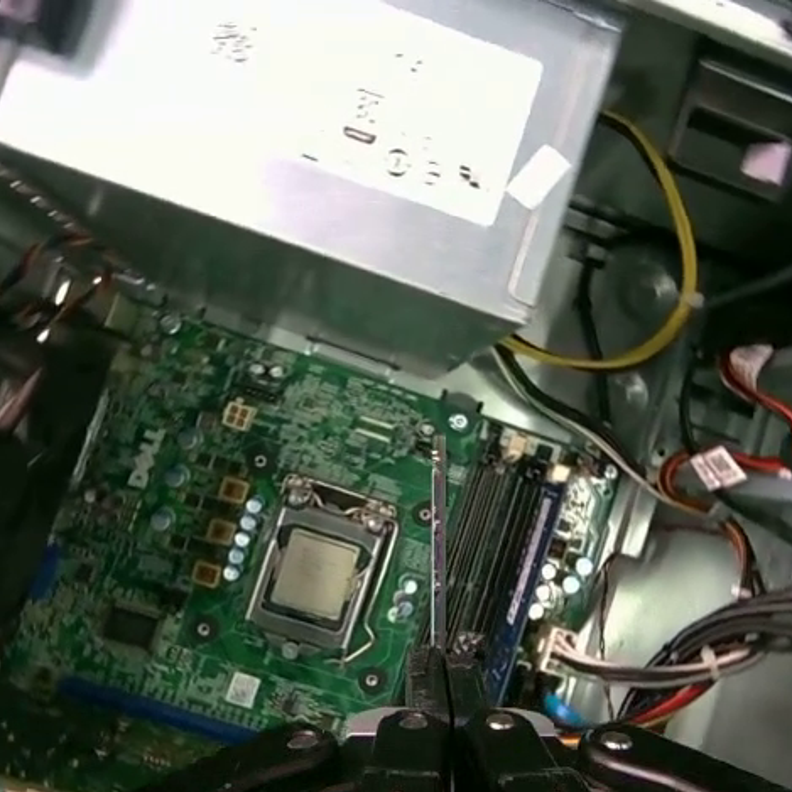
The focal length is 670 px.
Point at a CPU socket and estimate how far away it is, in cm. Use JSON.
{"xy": [331, 536], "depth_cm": 28.5}
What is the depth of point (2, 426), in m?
0.187
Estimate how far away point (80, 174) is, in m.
0.152
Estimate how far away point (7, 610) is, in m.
0.216
